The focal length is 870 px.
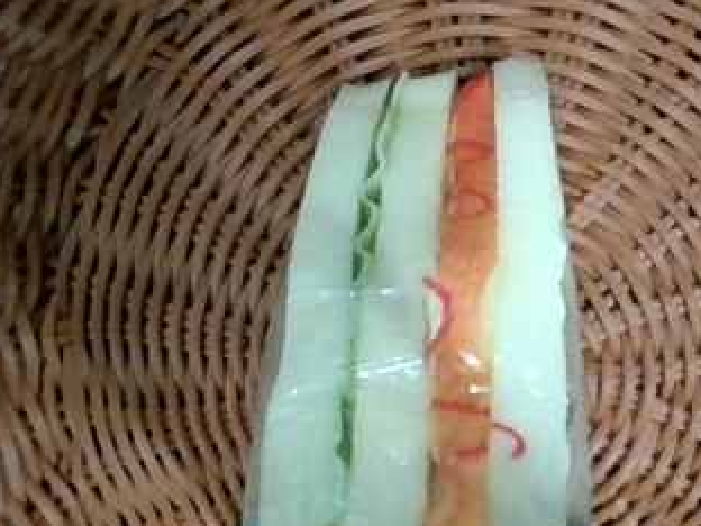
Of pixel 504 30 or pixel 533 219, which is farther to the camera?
pixel 504 30

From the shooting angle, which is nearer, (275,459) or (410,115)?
(275,459)

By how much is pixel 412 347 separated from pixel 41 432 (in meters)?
0.120

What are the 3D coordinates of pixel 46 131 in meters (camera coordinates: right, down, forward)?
(-0.067, -0.029, 0.207)

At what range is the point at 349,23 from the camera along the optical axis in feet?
0.661

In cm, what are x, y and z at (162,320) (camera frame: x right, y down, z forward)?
(-4.4, 1.4, 21.9)

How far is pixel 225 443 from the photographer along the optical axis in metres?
0.222

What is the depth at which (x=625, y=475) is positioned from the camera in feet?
0.687

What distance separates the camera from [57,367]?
0.224 metres

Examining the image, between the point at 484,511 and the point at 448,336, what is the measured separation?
3.0 centimetres

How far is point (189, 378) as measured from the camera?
220 millimetres

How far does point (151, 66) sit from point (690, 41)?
124 millimetres

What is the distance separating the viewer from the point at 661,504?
210 millimetres

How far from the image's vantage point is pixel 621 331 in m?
0.206

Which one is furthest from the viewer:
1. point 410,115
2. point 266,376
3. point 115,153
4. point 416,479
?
point 115,153

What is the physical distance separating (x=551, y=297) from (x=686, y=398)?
0.082m

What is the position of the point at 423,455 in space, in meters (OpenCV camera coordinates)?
(0.011, 0.029, 0.133)

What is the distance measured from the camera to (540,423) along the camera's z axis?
5.34 inches

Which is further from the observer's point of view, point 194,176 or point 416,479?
point 194,176

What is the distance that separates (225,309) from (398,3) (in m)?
0.083

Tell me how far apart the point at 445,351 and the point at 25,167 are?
4.53 inches

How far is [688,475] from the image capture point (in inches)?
8.25

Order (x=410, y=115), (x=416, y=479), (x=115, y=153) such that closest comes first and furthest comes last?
(x=416, y=479) → (x=410, y=115) → (x=115, y=153)
